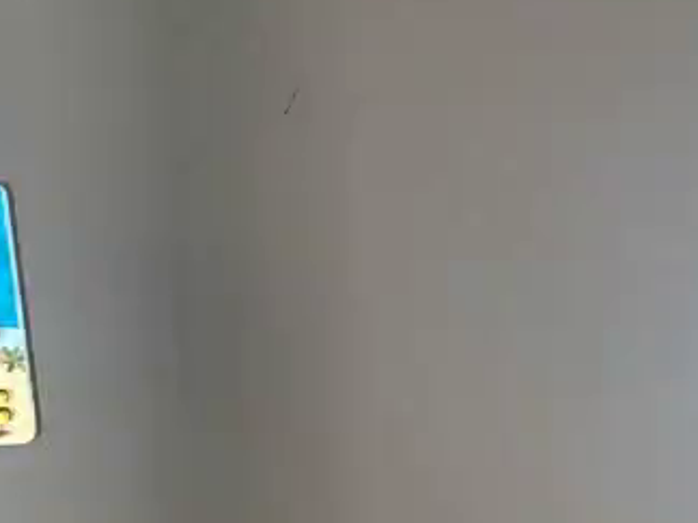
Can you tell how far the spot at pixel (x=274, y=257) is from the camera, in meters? 0.565 m
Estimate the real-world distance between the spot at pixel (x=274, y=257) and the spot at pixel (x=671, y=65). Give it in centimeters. 28.6 cm
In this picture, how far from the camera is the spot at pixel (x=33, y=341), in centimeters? 58.2 cm
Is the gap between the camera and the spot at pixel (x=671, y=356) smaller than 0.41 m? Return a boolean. false
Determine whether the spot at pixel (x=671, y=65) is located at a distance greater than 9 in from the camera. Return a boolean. true
